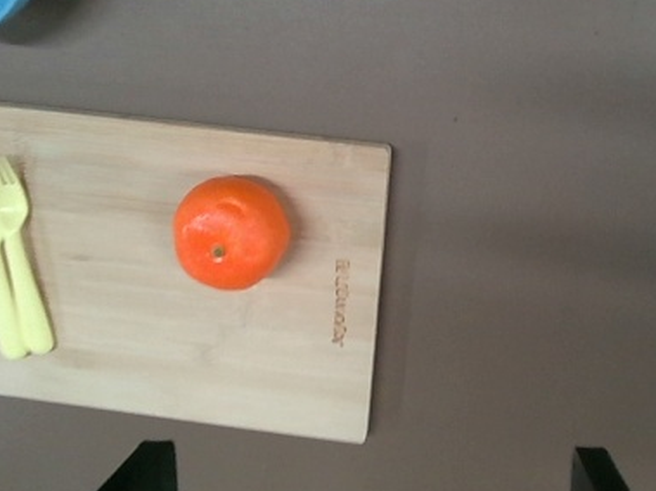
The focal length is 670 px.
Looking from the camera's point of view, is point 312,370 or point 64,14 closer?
point 64,14

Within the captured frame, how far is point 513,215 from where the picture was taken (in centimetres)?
46.0

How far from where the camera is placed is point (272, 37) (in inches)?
17.72

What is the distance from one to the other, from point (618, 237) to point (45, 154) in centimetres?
40.8

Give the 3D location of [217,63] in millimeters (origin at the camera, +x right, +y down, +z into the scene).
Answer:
(-74, -124, 464)

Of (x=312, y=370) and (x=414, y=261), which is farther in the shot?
(x=312, y=370)

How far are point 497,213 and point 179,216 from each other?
21.4cm

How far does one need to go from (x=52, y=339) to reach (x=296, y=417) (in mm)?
198

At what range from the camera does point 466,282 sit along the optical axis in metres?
0.48

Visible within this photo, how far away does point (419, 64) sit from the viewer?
437 mm

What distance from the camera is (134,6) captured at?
461 mm

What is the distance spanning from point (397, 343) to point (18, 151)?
30.5 cm

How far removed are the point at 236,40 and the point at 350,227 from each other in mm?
147

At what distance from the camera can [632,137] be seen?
16.73 inches

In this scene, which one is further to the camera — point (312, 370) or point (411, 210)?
point (312, 370)

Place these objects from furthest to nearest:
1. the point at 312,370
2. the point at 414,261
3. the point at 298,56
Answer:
the point at 312,370 → the point at 414,261 → the point at 298,56

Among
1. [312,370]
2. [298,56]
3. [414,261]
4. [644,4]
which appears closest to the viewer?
[644,4]

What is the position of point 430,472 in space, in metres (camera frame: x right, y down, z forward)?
(0.085, 0.187, 0.549)

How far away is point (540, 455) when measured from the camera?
0.52 meters

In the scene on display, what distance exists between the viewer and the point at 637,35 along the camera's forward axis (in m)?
0.40

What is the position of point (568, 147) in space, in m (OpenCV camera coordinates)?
(0.162, -0.066, 0.436)

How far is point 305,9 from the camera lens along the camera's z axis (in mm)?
439

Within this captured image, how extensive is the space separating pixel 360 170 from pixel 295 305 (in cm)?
11.6
